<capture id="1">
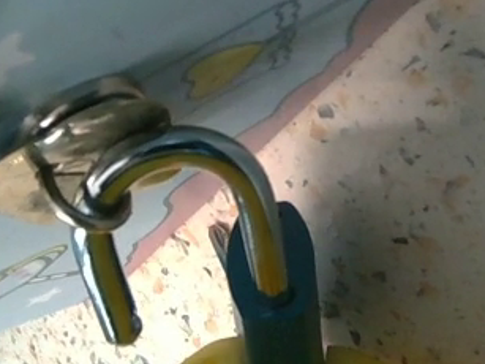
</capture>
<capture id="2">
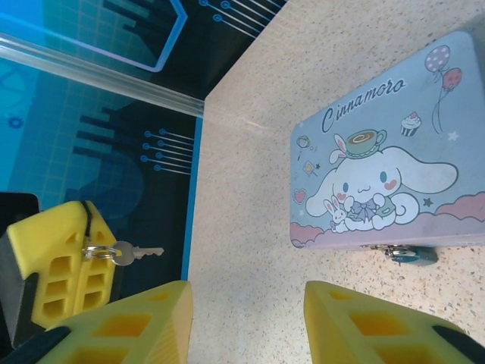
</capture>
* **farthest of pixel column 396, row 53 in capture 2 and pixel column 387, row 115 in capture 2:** pixel column 396, row 53 in capture 2
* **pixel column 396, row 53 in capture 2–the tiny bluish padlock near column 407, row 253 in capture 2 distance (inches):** 8
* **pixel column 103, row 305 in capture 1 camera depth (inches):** 3
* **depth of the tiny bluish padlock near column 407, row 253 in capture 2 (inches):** 9
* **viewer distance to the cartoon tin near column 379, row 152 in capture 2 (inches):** 9
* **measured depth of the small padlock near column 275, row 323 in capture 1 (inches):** 3
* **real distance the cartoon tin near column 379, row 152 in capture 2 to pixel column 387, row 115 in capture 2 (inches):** 1
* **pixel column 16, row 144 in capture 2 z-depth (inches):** 26
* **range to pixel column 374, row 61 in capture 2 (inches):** 13
